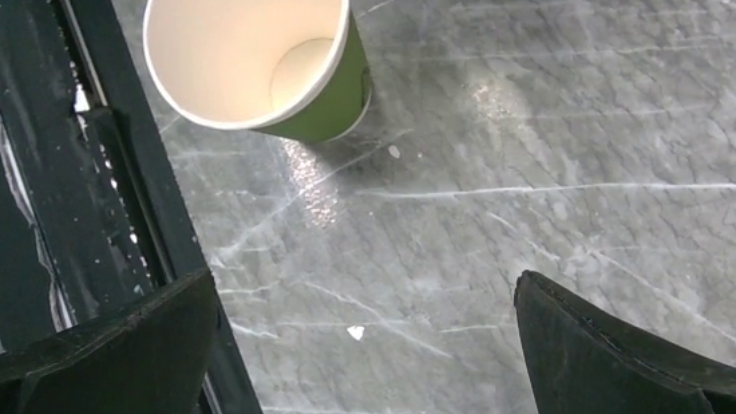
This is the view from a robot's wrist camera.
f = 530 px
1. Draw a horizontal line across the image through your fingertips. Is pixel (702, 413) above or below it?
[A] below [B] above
A
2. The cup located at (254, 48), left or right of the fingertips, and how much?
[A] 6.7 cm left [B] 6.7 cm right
A
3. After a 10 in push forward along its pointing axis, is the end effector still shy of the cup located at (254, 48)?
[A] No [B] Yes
A
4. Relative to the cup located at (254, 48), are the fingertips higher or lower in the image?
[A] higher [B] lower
B
